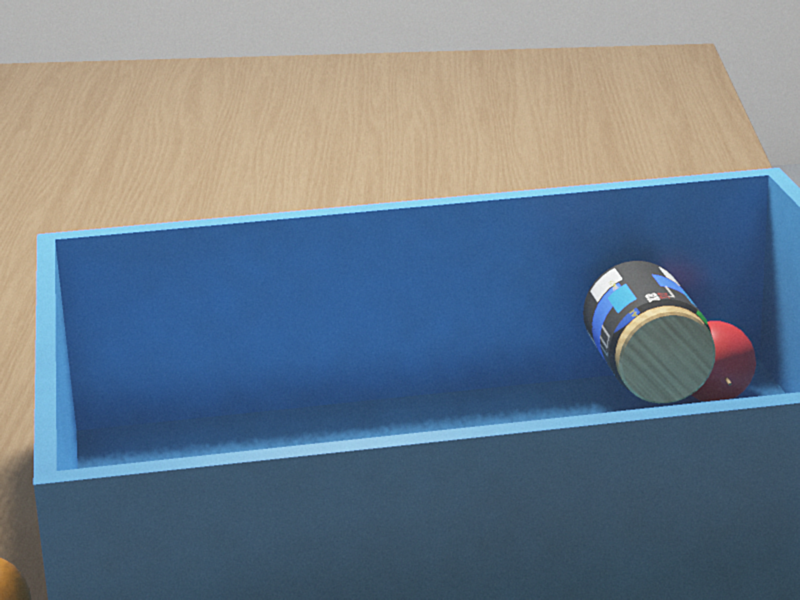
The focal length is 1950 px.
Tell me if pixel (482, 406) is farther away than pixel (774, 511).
yep

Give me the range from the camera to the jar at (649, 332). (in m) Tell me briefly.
1.47 meters, roughly.

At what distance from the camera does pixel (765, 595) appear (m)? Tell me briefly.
Maybe 1.28 meters.

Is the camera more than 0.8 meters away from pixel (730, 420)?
yep

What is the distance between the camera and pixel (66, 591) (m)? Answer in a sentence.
I'd estimate 1.19 meters.

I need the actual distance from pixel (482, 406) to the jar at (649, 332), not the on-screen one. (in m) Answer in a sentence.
My estimate is 0.18 meters.

